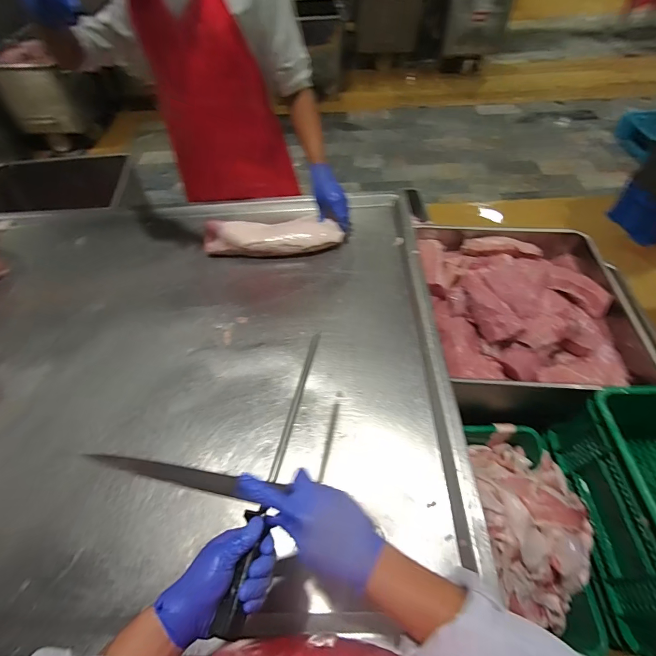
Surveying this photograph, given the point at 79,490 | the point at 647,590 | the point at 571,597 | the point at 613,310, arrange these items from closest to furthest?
the point at 79,490
the point at 647,590
the point at 571,597
the point at 613,310

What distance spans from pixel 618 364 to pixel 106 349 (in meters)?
1.401

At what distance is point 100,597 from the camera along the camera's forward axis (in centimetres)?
58.7

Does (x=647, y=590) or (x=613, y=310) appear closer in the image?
(x=647, y=590)

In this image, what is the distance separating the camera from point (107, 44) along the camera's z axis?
0.944 metres

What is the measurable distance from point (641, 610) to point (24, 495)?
1289 millimetres

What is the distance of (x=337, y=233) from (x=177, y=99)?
553 millimetres

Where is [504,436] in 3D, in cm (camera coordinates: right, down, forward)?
(52.0, 32.2, 106.2)

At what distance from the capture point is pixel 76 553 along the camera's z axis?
2.057 ft

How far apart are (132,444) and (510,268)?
1107 mm

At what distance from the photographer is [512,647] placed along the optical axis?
319 mm

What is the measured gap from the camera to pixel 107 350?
2.938 ft

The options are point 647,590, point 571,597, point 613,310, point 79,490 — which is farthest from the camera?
point 613,310

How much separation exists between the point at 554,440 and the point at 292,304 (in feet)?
2.740

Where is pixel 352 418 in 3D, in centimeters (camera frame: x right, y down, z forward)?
(5.2, 19.0, 75.5)

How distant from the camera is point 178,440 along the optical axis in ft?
2.435

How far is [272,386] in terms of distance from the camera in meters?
0.804

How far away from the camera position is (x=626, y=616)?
31.63 inches

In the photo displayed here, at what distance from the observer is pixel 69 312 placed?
953 mm

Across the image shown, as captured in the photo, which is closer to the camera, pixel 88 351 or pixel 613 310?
pixel 88 351

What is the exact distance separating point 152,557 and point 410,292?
77.0 cm

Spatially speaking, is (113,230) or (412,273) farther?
(113,230)

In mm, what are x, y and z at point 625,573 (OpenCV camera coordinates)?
(664, 548, 803)
